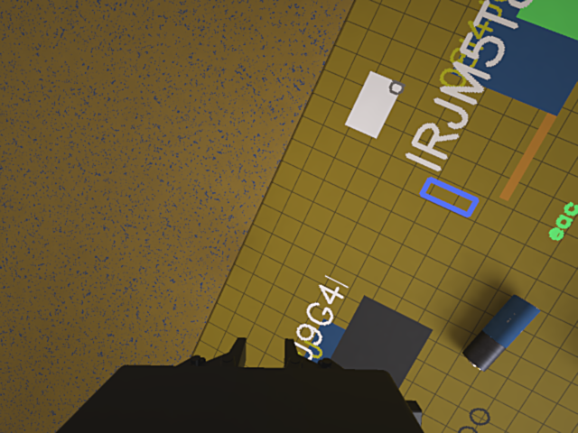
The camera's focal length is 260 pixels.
How far must the end effector move forward until its tips are level with the battery? Reply in plain English.
About 0.9 cm along the axis.
How far ahead of the fingertips is the point at (540, 13), measured along the gripper's pointing direction? Reply in plain English.
Close to 1.9 cm.
so is the battery left of the tool tip or what
no
From the wrist cam's point of view, where is the point at (484, 325) relative to the gripper's aim, horizontally and vertically? Reply in plain English.
Needs 14.2 cm right and 0.3 cm up to point at the point at (484, 325).
The gripper should point straight at the point at (540, 13). How far must it move in each in-plane direction? Reply in plain English.
16.3 cm right and 19.5 cm up.
